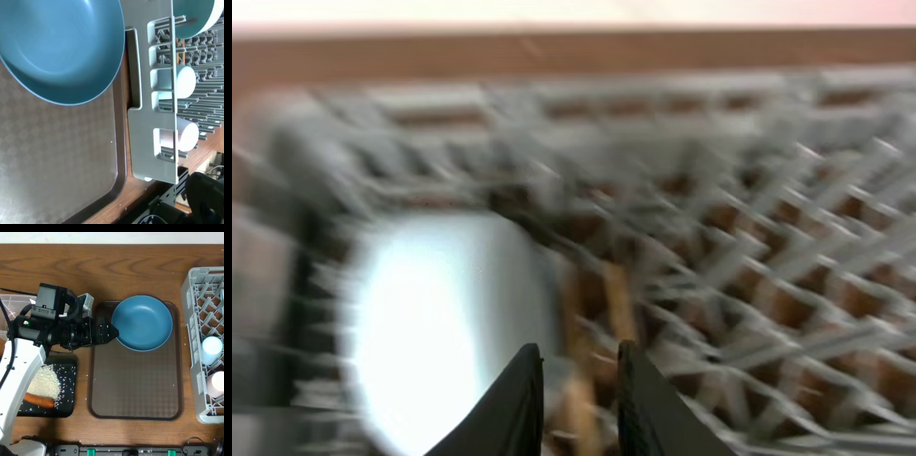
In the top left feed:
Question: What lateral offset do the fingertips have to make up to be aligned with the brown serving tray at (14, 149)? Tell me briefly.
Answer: Probably 99 mm to the left.

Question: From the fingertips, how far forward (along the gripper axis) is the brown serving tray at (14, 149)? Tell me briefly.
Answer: I'd say 144 mm.

